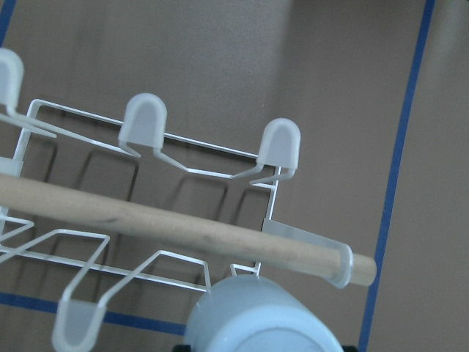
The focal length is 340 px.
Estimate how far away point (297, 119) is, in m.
0.338
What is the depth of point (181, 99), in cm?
32.3
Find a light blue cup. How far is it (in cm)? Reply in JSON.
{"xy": [248, 314], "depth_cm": 13.5}
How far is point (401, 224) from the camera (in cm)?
34.7
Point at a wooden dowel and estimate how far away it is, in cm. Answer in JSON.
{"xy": [28, 196], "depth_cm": 13.6}
